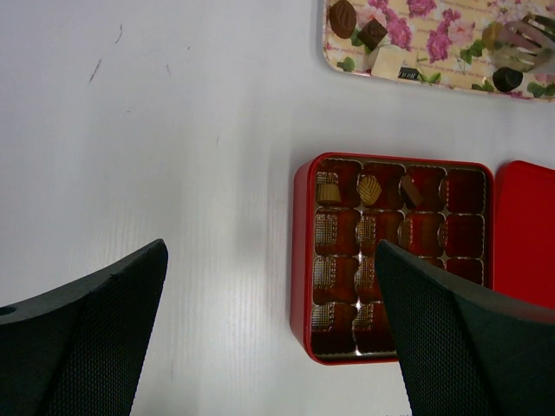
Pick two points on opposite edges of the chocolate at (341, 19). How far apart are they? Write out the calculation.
Actual span ≈ 2.6 cm
Endpoints: (329, 19), (355, 19)
Span in the image = 355 − 329 = 26 px
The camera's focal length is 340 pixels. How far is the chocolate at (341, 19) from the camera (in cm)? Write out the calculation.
Depth = focal length × actual span ÷ span in the image = 340 × 2.6 ÷ 26 = 34.0 cm
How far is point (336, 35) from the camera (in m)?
0.351
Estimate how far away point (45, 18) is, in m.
0.299
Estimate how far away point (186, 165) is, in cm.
32.0
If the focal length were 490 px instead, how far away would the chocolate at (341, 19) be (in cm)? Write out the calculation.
Depth = focal length × actual span ÷ span in the image = 490 × 2.6 ÷ 26 = 49.0 cm
